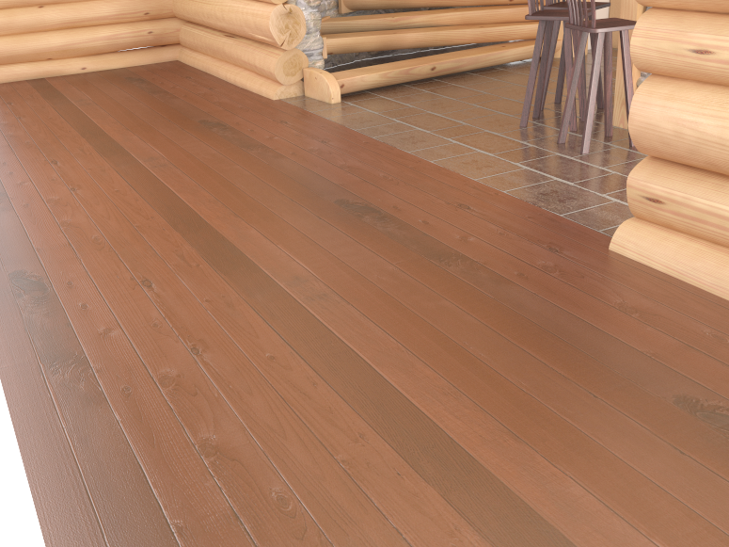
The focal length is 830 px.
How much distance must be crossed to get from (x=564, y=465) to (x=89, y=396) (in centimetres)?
178

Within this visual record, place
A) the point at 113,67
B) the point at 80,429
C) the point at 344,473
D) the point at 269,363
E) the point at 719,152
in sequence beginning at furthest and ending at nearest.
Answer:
1. the point at 113,67
2. the point at 719,152
3. the point at 269,363
4. the point at 80,429
5. the point at 344,473

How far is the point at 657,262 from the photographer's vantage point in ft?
13.3

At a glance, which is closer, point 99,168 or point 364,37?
point 99,168

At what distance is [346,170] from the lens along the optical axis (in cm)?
575

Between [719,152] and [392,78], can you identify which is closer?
[719,152]

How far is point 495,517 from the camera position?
2.52 metres

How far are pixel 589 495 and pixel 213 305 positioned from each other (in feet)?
6.50

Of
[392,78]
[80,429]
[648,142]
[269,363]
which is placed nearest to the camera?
[80,429]

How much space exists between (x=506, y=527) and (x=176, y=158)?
448 cm

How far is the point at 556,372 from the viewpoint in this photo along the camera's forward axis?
3251mm

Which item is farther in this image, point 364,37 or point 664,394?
point 364,37

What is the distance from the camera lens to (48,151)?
6.62m

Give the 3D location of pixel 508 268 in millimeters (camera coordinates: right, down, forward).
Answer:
(708, -24, 4147)

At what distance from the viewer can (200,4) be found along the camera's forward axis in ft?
30.5

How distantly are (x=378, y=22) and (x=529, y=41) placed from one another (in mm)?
1688

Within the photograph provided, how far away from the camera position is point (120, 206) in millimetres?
5270

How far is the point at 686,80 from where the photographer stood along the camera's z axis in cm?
387

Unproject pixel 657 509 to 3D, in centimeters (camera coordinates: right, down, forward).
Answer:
(86, 70, 253)

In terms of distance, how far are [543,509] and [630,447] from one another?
0.45m

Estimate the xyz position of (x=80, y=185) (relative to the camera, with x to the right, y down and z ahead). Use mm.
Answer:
(-1977, -608, 5715)

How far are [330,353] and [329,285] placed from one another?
26.0 inches

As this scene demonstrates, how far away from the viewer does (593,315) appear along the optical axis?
3660mm
